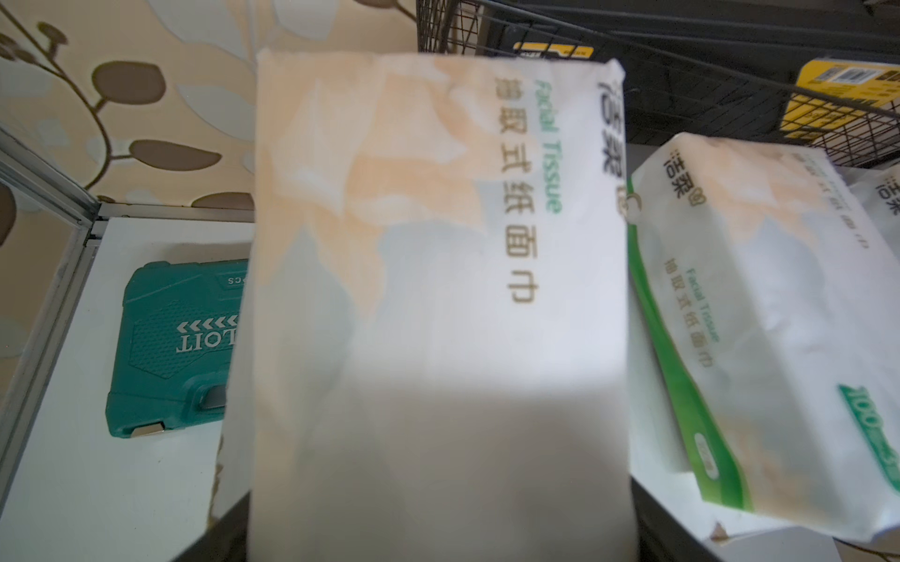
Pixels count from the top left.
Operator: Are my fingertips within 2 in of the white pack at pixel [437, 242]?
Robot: No.
